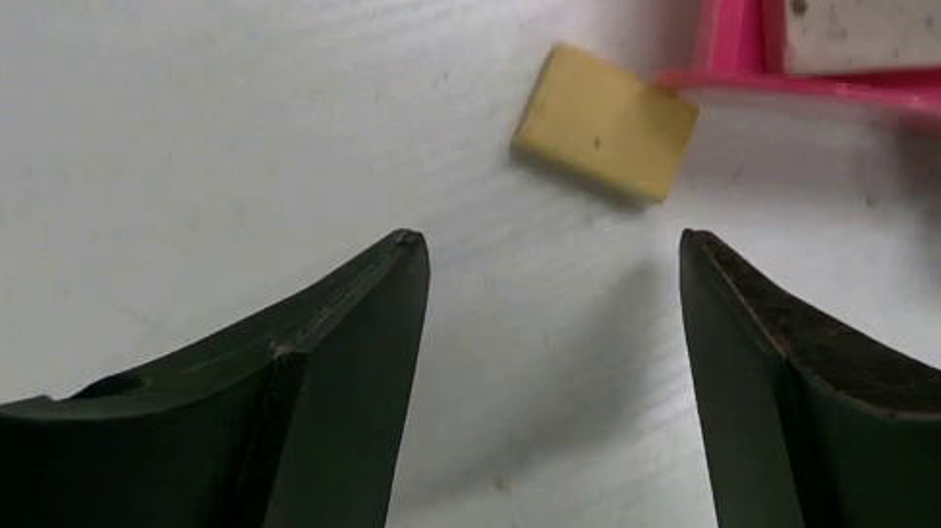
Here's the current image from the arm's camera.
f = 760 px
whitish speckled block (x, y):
(893, 16)
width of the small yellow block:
0.9 inches
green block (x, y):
not visible
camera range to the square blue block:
no square blue block in view
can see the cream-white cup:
NO
